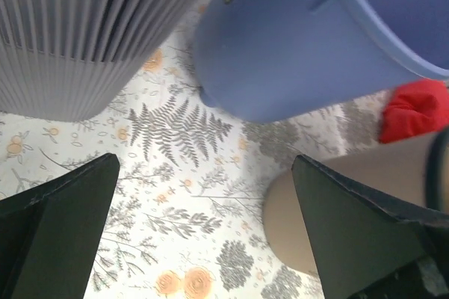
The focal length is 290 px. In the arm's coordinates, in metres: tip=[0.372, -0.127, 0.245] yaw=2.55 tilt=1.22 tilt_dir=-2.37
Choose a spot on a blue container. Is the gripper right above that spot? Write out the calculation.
Blue container: pixel (335, 22)
Where the gripper would land: (113, 188)
Error right in the image ≈ 0.102 m
Error up in the image ≈ 0.108 m
Image right, in the arm's axes = (cos(yaw), sin(yaw)) = (cos(2.55), sin(2.55)) = (-0.830, 0.558)
Image up, in the arm's axes = (-sin(yaw), cos(yaw)) = (-0.558, -0.830)
Move = error right × image right + error up × image up = 0.102 × (-0.830, 0.558) + 0.108 × (-0.558, -0.830) = (-0.145, -0.033) m
Target = tip + move = (0.372, -0.127) + (-0.145, -0.033) = (0.227, -0.160) m
Length of the move = √((-0.145)² + (-0.033)²) = 0.149 m
Lined up (within 0.02 m)? 0.149 ≥ 0.02, so no
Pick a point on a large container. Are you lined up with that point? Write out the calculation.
Large container: pixel (91, 19)
Where the gripper would land: (113, 188)
Error right in the image ≈ -0.062 m
Error up in the image ≈ 0.056 m
Image right, in the arm's axes = (cos(yaw), sin(yaw)) = (cos(2.55), sin(2.55)) = (-0.830, 0.558)
Image up, in the arm's axes = (-sin(yaw), cos(yaw)) = (-0.558, -0.830)
Move = error right × image right + error up × image up = -0.062 × (-0.830, 0.558) + 0.056 × (-0.558, -0.830) = (0.020, -0.081) m
Target = tip + move = (0.372, -0.127) + (0.020, -0.081) = (0.392, -0.208) m
Length of the move = √(0.020² + (-0.081)²) = 0.083 m
Lined up (within 0.02 m)? 0.083 ≥ 0.02, so no
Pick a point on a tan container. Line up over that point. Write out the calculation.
Tan container: pixel (408, 170)
Where the gripper would land: (113, 188)
Error right in the image ≈ 0.213 m
Error up in the image ≈ 0.008 m
Image right, in the arm's axes = (cos(yaw), sin(yaw)) = (cos(2.55), sin(2.55)) = (-0.830, 0.558)
Image up, in the arm's axes = (-sin(yaw), cos(yaw)) = (-0.558, -0.830)
Move = error right × image right + error up × image up = 0.213 × (-0.830, 0.558) + 0.008 × (-0.558, -0.830) = (-0.181, 0.112) m
Target = tip + move = (0.372, -0.127) + (-0.181, 0.112) = (0.191, -0.015) m
Length of the move = √((-0.181)² + 0.112²) = 0.213 m
Lined up before moving (within 0.02 m)? 0.213 ≥ 0.02, so no
